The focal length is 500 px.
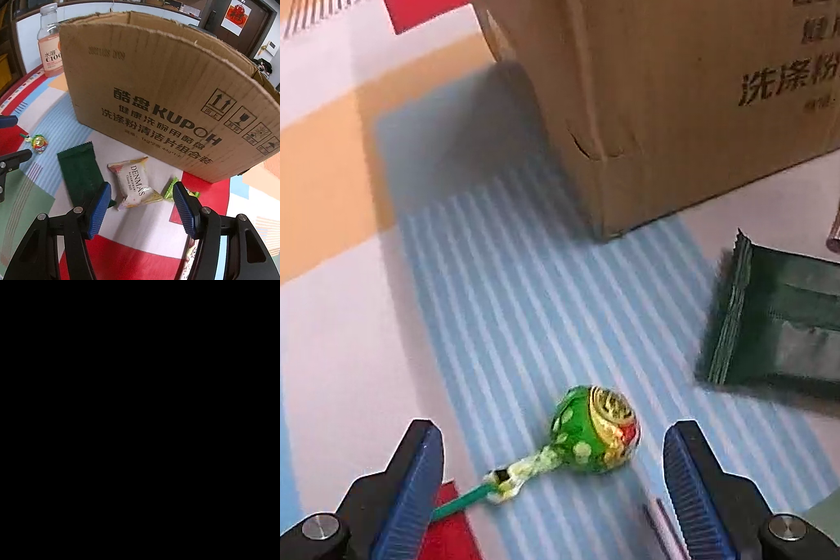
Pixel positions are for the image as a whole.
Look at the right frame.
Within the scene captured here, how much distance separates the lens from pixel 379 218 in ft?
0.70

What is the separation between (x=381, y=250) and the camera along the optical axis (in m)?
0.20

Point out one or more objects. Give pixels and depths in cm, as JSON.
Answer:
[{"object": "green-wrapped lollipop", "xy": [596, 430], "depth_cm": 12.6}]

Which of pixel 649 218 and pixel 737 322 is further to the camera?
pixel 649 218

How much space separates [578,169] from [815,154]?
10.3 centimetres

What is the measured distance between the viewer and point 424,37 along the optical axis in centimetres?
29.4

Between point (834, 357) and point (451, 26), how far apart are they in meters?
0.29

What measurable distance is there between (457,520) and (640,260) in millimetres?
108

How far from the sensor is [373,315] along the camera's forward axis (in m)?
0.19

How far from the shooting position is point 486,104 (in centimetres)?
24.1

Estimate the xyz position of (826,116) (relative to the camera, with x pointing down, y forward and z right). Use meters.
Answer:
(-0.063, 0.164, 0.100)

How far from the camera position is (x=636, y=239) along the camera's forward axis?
0.595ft

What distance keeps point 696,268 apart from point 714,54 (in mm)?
76

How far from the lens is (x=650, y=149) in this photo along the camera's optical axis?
0.15 meters

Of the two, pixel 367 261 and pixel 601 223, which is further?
pixel 367 261

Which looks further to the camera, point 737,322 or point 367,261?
point 367,261

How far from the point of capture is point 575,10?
0.10 m

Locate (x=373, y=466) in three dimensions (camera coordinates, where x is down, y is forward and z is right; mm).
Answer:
(63, 154, -63)
